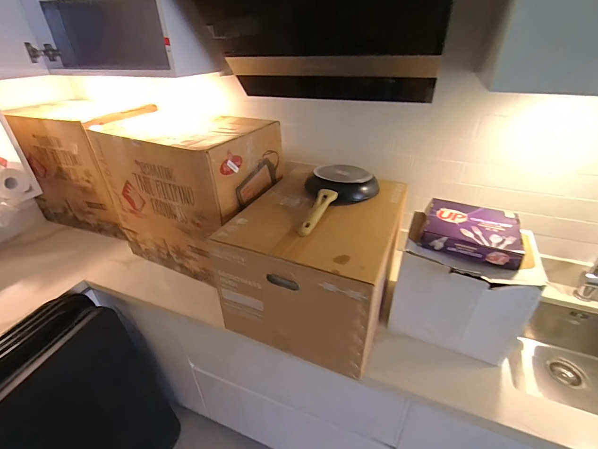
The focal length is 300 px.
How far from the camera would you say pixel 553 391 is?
990mm

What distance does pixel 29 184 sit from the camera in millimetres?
1134

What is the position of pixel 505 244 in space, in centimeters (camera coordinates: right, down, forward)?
(49.1, 4.8, 71.2)

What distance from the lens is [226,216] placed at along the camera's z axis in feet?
2.925

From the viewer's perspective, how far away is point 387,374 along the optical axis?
0.796 metres

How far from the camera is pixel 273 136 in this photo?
0.991 m

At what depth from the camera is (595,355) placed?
1031mm

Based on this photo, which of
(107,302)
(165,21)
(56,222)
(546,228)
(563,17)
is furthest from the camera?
(56,222)

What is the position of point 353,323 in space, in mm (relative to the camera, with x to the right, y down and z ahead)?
(124, 224, 679)

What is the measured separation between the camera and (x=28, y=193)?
1.138 meters

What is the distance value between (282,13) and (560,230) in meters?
1.309

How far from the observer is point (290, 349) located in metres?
0.827

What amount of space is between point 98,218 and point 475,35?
1.501 meters

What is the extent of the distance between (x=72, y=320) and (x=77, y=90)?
45.70 inches

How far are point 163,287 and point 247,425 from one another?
2.366ft

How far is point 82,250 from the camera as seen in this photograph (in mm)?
1250

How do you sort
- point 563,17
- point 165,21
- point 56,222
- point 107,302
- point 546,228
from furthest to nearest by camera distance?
point 56,222
point 107,302
point 546,228
point 165,21
point 563,17

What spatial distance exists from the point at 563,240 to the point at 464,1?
811mm

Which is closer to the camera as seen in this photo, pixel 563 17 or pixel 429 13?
pixel 563 17

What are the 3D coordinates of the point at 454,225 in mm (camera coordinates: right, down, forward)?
(404, 2, 780)

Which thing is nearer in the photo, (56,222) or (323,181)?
(323,181)

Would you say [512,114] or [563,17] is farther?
[512,114]

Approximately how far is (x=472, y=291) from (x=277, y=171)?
701 millimetres
